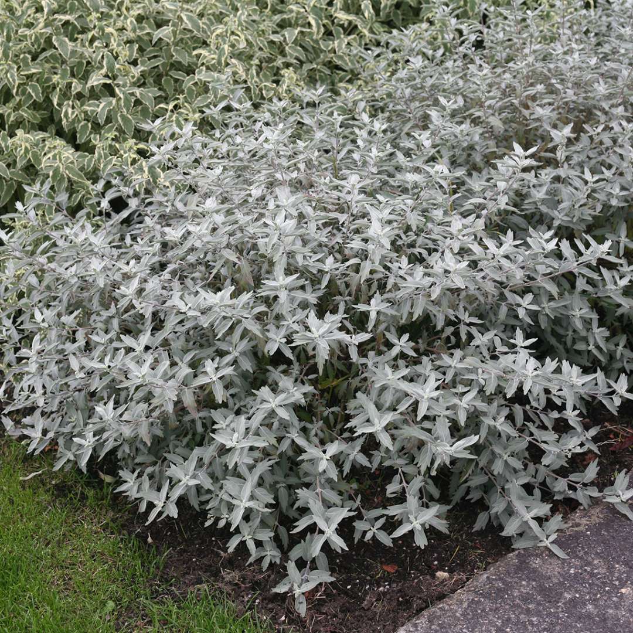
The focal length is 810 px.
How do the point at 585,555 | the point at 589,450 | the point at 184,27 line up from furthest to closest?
the point at 184,27
the point at 589,450
the point at 585,555

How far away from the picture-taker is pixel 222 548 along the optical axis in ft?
8.77

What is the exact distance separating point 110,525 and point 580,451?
1591 millimetres

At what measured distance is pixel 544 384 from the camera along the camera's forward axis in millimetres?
2330

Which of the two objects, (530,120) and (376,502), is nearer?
(376,502)

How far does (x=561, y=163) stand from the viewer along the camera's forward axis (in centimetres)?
307

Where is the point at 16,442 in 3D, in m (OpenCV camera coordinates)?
(-1.20, 0.50, 3.23)

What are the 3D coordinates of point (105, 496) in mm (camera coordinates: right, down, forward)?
(-770, 659, 2955)

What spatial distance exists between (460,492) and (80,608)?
1.25m

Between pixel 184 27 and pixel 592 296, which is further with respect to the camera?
pixel 184 27

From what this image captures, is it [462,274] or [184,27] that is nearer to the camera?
[462,274]

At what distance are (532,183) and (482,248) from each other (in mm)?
558

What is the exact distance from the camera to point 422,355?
2.73 m

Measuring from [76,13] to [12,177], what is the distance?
959mm

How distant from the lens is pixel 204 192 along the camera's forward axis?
2.94m

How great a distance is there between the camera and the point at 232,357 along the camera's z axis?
246 centimetres

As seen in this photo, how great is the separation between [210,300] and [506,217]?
51.4 inches

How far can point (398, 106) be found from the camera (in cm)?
361

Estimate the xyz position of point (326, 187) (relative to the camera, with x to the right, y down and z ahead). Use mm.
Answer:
(35, -447, 2797)

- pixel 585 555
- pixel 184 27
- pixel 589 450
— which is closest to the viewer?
pixel 585 555

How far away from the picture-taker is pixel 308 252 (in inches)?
99.0

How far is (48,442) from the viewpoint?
9.93 ft

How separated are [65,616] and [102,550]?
0.93 ft
